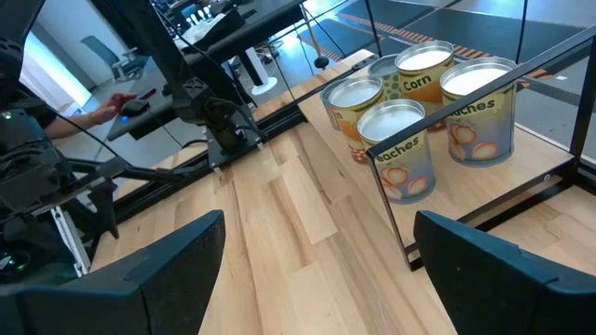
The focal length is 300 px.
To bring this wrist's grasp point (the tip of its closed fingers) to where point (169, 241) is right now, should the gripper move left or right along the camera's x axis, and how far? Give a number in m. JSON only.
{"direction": "left", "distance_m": 0.043}

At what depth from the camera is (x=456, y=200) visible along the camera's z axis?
0.326 m

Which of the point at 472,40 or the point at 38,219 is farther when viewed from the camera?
the point at 472,40

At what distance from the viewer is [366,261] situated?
0.368 metres

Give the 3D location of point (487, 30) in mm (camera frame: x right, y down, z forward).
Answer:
(1397, -1011, 2174)

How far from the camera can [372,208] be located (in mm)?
421

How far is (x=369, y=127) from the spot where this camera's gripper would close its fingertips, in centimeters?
23.2

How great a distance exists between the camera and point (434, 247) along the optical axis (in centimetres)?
9.5

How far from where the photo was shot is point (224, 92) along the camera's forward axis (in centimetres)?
97.8

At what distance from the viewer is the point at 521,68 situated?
0.232 metres

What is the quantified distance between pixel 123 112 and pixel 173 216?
2.012ft

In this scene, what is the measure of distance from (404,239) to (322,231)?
0.441ft

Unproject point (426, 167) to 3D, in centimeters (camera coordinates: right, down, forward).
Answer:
(14.0, -0.3, 32.3)

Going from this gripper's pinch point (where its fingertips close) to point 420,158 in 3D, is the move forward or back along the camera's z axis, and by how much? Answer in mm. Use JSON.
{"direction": "forward", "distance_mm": 200}

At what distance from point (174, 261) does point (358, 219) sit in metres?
0.370

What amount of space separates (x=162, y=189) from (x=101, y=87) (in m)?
4.985

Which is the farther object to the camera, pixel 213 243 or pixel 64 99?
pixel 64 99

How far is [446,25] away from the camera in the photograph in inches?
96.69

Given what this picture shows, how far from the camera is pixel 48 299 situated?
0.039m

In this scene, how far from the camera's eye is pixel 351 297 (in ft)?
1.130

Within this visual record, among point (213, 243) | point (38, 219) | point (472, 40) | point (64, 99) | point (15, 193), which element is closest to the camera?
point (213, 243)

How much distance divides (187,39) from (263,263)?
793 millimetres

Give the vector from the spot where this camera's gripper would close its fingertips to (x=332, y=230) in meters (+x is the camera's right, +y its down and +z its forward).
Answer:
(0.043, 0.066, 0.313)

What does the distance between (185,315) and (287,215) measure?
0.404 m

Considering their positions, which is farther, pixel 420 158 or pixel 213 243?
pixel 420 158

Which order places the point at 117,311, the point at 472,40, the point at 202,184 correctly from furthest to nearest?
the point at 472,40, the point at 202,184, the point at 117,311

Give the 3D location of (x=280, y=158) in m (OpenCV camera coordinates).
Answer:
(-0.027, -0.022, 0.598)
